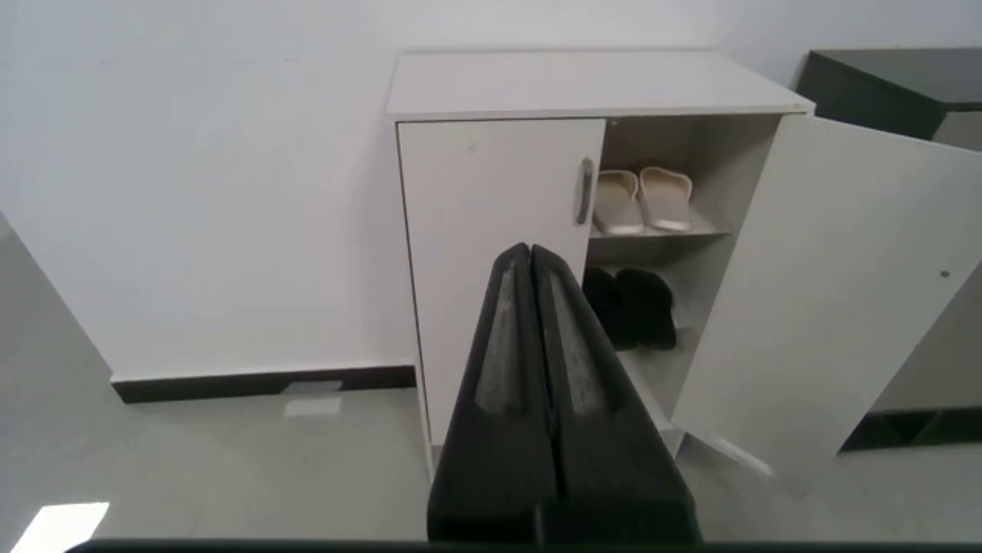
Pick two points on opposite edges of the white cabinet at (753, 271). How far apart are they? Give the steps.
Real size ≈ 69.5 cm
Edge pixels: (407, 228), (949, 296)
Size in the image = sqrt((949 - 407)^2 + (296 - 228)^2) = 546 px
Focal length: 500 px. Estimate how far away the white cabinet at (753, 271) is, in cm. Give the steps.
Distance = focal length * real size / size in the image = 500 * 69.5 / 546 = 63.6 cm
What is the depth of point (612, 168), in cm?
93.9
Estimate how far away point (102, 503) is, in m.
0.979
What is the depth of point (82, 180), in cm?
84.5
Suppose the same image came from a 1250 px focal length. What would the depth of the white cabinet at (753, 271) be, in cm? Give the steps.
Distance = focal length * real size / size in the image = 1250 * 69.5 / 546 = 159.1 cm
